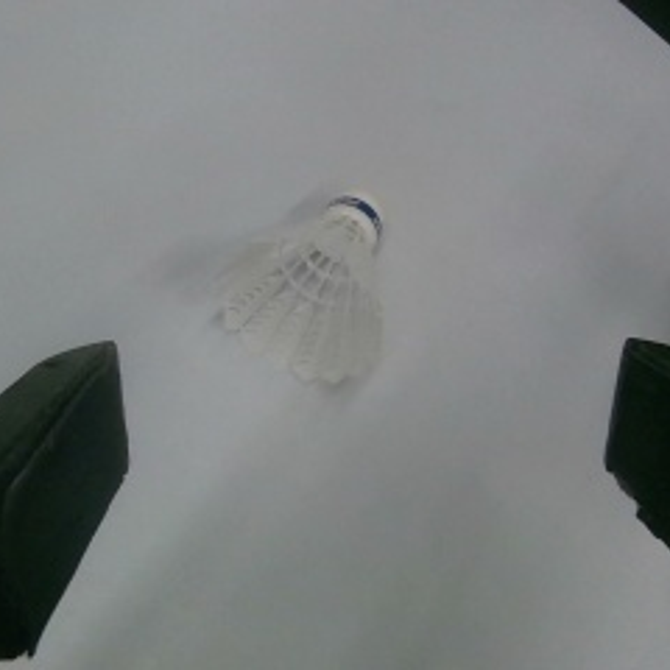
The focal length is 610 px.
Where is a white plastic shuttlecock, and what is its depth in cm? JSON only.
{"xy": [300, 311], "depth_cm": 25.0}
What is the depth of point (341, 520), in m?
0.22
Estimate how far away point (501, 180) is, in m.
0.31
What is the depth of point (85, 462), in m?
0.08
